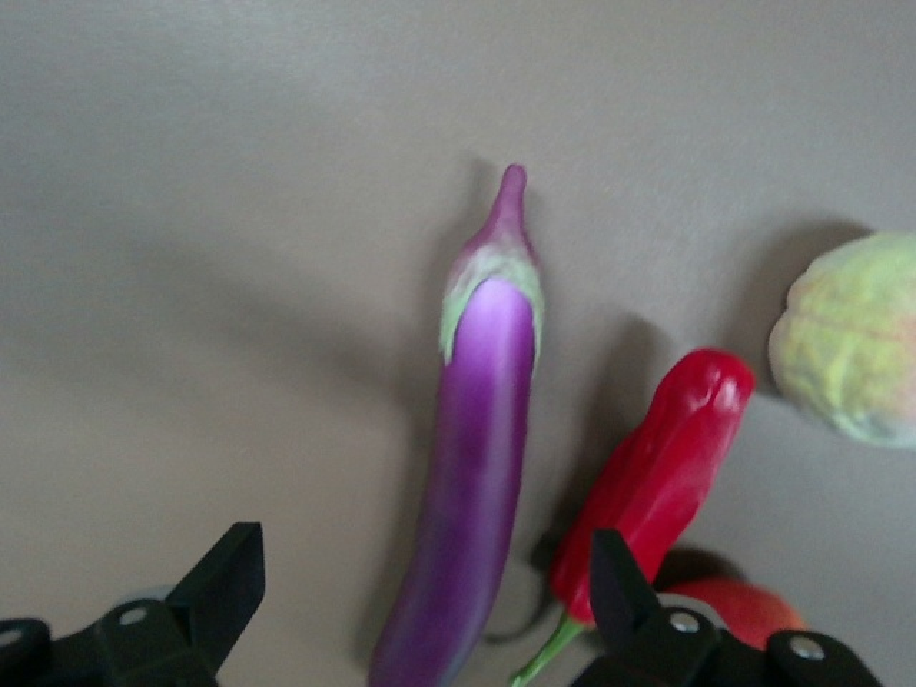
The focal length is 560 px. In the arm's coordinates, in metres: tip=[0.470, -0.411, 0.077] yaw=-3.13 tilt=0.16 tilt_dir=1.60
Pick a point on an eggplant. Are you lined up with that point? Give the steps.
Eggplant: pixel (481, 473)
Going straight down, the gripper lands at: (435, 472)
Offset right in the picture ~ 0.017 m
Offset up in the picture ~ 0.004 m
Picture right, in the arm's axes = (cos(yaw), sin(yaw)) = (cos(-3.13), sin(-3.13)) = (-1.000, -0.012)
Picture up, in the arm's axes = (-sin(yaw), cos(yaw)) = (0.012, -1.000)
Move = offset right * picture right + offset up * picture up = 0.017 * (-1.000, -0.012) + 0.004 * (0.012, -1.000) = (-0.017, -0.004) m
Target = tip + move = (0.470, -0.411) + (-0.017, -0.004) = (0.453, -0.415) m
Length of the move = sqrt((-0.017)**2 + (-0.004)**2) = 0.017 m
Lined up (within 0.02 m)? 0.017 < 0.02, so yes
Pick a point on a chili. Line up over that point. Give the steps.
Chili: pixel (667, 473)
Going straight down, the gripper lands at: (435, 472)
Offset right in the picture ~ 0.086 m
Offset up in the picture ~ 0.005 m
Picture right, in the arm's axes = (cos(yaw), sin(yaw)) = (cos(-3.13), sin(-3.13)) = (-1.000, -0.012)
Picture up, in the arm's axes = (-sin(yaw), cos(yaw)) = (0.012, -1.000)
Move = offset right * picture right + offset up * picture up = 0.086 * (-1.000, -0.012) + 0.005 * (0.012, -1.000) = (-0.086, -0.006) m
Target = tip + move = (0.470, -0.411) + (-0.086, -0.006) = (0.384, -0.417) m
Length of the move = sqrt((-0.086)**2 + (-0.006)**2) = 0.086 m
Lined up to begin with (within 0.02 m)? 0.086 >= 0.02, so no
